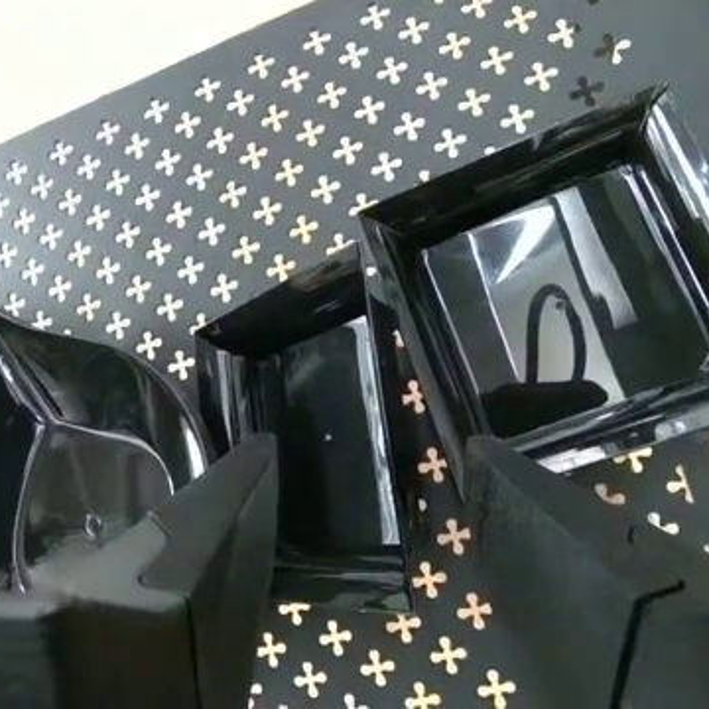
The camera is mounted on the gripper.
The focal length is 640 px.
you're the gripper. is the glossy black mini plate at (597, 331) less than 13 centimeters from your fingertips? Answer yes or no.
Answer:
yes
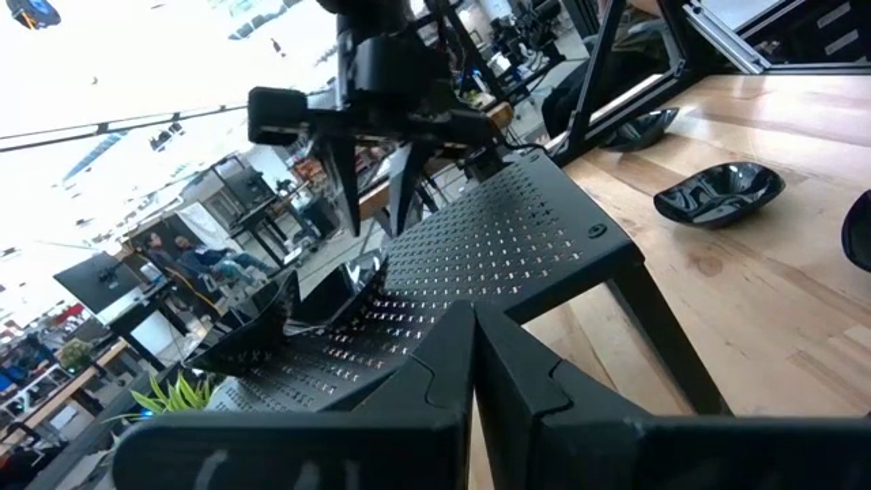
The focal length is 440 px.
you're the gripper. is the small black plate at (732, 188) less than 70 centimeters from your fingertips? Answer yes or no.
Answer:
yes
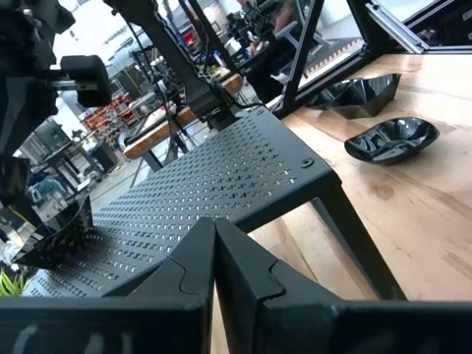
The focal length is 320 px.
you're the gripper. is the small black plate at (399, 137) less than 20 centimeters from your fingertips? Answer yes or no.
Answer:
no
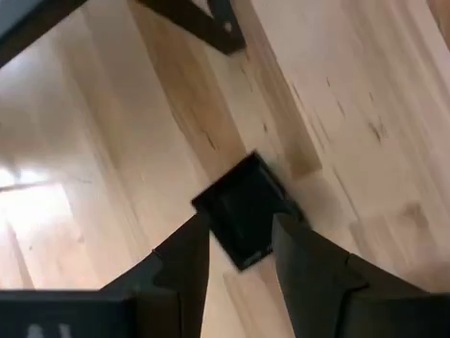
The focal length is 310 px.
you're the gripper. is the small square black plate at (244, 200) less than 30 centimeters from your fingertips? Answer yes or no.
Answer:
yes
